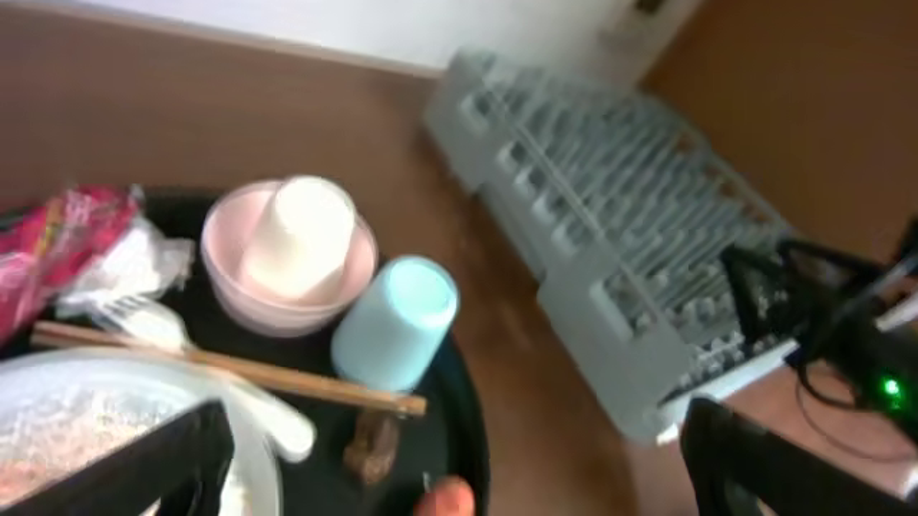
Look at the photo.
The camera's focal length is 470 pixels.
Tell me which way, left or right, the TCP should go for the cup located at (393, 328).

I'm going with left.

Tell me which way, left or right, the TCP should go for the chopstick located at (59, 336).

I'm going with left.

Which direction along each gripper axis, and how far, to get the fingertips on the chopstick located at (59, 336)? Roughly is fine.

Shift 23 centimetres to the left, 9 centimetres down and 15 centimetres forward.

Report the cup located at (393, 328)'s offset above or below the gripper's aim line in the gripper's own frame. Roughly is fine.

For the arm to point straight at the cup located at (393, 328), its up/down shift in the gripper's frame is 10 centimetres down.

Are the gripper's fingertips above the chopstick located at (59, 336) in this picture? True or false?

False.

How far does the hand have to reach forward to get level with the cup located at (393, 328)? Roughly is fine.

18 centimetres in the pointing direction.

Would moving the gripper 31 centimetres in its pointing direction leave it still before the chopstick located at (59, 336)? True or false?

false

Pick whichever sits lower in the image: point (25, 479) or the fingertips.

In the image, point (25, 479) appears lower than the fingertips.

